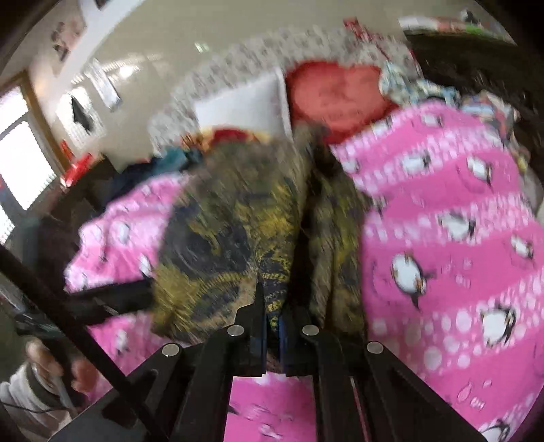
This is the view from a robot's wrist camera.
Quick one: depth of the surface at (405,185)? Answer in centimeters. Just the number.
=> 23.9
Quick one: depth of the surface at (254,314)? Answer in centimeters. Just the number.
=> 9.6
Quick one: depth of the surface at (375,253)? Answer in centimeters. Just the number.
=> 17.3
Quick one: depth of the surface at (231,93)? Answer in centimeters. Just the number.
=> 66.8
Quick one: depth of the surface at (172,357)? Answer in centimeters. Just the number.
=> 6.0
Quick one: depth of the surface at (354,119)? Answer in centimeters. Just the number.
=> 49.8
